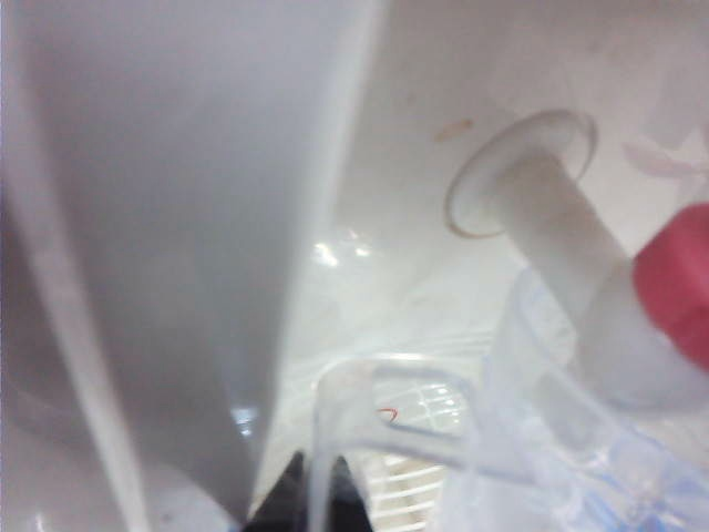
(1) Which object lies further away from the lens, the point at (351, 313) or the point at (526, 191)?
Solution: point at (351, 313)
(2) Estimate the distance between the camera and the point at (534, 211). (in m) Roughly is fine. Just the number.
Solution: 0.10
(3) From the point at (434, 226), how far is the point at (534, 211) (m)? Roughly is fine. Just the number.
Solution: 0.02
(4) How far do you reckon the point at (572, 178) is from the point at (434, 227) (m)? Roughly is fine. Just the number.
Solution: 0.03
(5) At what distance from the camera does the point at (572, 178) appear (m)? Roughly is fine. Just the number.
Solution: 0.11
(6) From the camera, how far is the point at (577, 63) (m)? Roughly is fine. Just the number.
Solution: 0.08
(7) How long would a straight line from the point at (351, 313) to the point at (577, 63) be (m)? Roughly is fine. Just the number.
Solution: 0.07
